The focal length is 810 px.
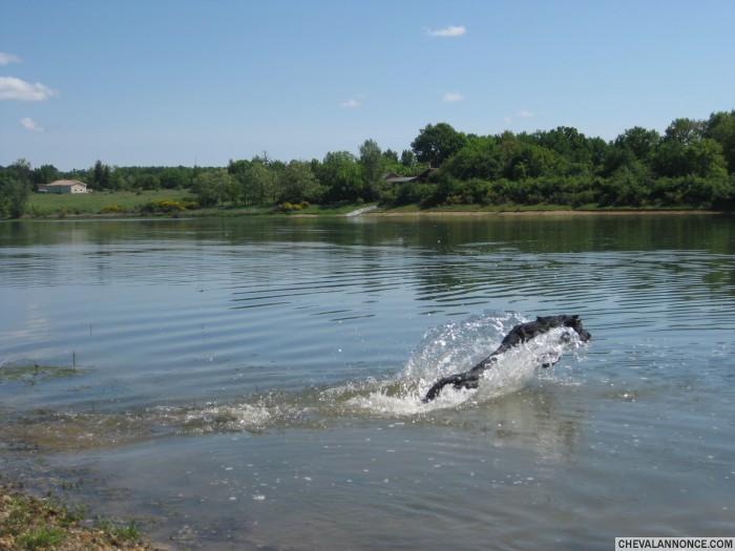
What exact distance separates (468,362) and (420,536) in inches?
306

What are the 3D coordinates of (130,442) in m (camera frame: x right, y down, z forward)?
(-3.53, 2.49, 12.14)

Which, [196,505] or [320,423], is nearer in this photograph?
[196,505]

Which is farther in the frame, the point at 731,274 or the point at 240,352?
the point at 731,274

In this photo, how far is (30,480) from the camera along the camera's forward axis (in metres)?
10.3

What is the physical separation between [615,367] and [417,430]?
5656 mm

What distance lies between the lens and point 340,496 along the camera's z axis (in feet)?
32.4

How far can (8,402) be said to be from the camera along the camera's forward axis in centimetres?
1455

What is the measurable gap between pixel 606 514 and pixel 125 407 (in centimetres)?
848

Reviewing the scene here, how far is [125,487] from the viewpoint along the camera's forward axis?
33.7 ft

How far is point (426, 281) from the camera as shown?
3200 centimetres

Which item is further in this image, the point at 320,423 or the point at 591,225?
the point at 591,225

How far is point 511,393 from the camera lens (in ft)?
47.4

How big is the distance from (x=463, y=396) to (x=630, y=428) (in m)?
2.93

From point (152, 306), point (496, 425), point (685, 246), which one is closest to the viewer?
point (496, 425)

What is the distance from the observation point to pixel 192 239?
67.4 metres

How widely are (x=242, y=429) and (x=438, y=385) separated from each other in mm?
3391

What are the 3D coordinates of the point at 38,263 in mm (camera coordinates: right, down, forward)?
(-17889, -628, 44219)

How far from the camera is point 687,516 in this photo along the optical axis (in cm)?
918

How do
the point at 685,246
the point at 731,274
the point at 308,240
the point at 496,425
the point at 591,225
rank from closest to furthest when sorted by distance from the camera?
the point at 496,425 < the point at 731,274 < the point at 685,246 < the point at 308,240 < the point at 591,225

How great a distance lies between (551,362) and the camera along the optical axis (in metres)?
14.8

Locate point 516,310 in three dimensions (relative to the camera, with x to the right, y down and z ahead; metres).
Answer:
(4.39, 1.02, 24.03)

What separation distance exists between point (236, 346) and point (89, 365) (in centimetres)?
339
